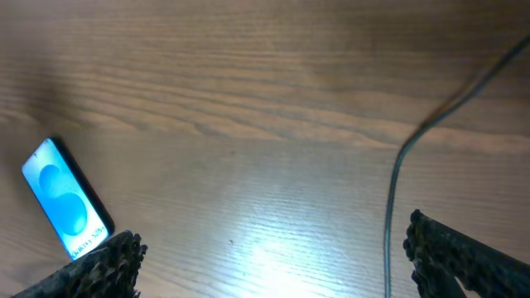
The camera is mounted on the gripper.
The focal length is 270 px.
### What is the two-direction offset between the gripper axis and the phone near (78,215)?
The gripper should go 23.3 cm left and 14.5 cm down.

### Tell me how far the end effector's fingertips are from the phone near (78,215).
About 33.7 cm straight-line.

